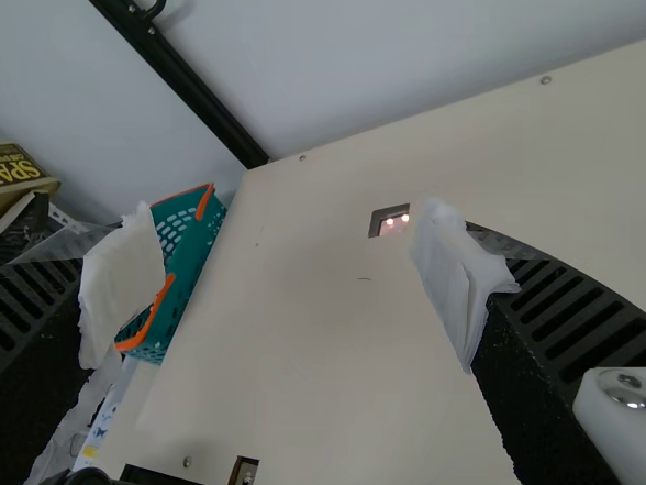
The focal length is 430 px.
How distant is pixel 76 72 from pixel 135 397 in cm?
70.7

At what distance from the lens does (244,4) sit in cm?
70.2

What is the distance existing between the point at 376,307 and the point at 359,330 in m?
0.04

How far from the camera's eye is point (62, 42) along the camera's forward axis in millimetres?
841

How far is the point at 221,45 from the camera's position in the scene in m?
0.77

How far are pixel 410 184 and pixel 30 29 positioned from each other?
32.10 inches

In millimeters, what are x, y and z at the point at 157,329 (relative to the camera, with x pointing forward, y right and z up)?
(742, -287, -151)

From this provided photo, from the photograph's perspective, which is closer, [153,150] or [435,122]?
[435,122]

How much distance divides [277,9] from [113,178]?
743 millimetres

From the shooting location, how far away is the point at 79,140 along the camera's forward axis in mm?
1090

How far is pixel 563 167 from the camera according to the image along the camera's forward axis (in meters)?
0.53

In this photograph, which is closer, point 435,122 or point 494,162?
point 494,162

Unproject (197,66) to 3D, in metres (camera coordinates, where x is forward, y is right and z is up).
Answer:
(0.823, -0.245, 0.342)

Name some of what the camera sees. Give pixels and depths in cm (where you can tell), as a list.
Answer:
- teal basket [185,251]: 80.2 cm
- can [4,179]

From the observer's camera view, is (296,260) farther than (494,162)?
Yes

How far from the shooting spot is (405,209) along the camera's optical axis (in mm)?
628

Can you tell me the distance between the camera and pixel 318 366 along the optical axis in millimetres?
556

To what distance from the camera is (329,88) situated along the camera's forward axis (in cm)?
79.4
